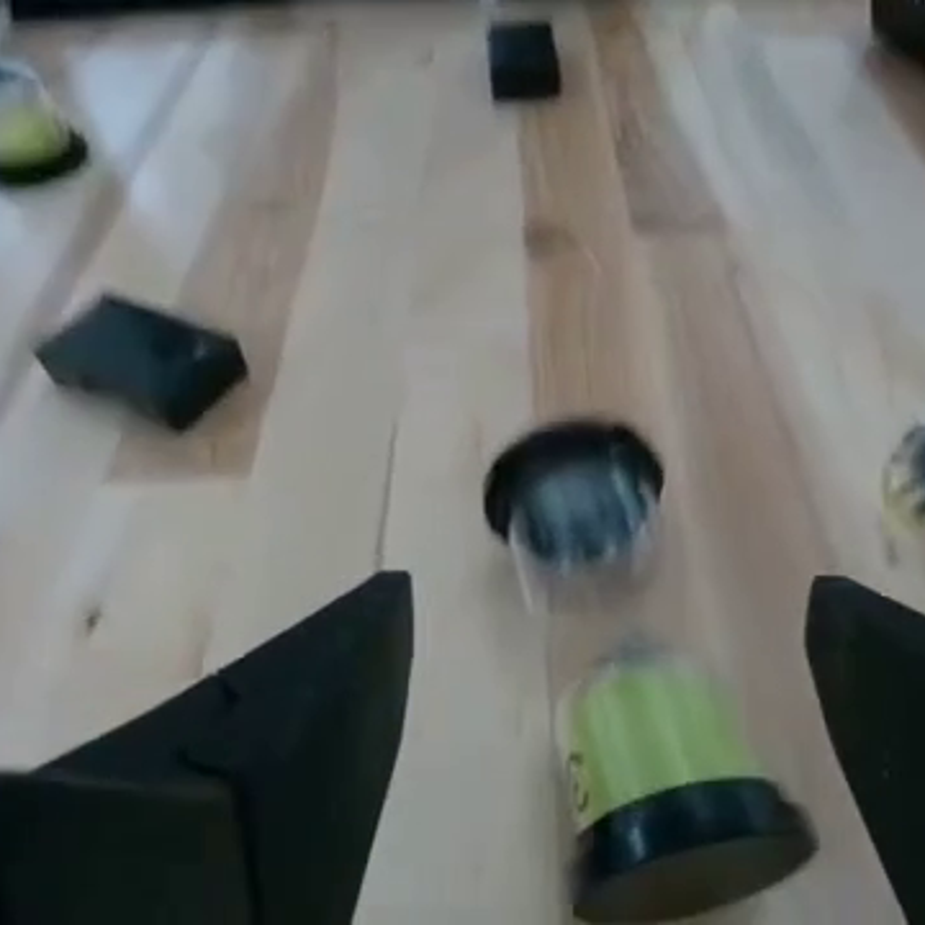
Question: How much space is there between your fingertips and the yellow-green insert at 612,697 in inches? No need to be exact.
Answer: Approx. 2 inches

